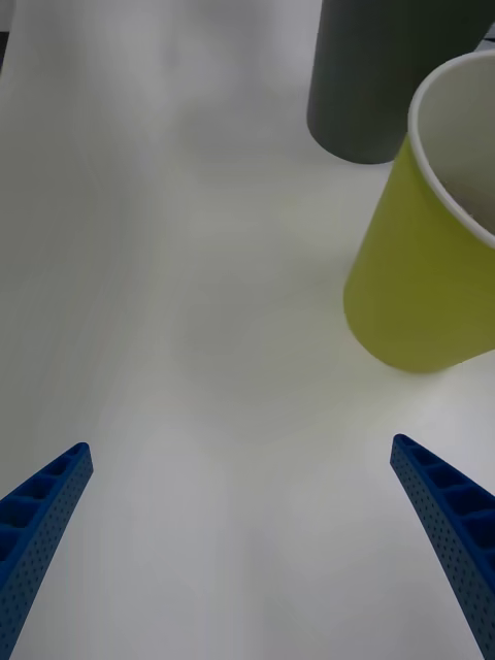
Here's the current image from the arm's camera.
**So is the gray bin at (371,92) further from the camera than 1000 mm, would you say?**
No.

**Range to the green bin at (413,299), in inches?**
12.9 in.

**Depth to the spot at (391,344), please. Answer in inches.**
16.0 in.

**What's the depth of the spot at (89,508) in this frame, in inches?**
14.1 in.

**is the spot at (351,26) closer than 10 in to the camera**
No.

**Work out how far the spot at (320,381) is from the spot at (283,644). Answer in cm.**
23.6 cm.

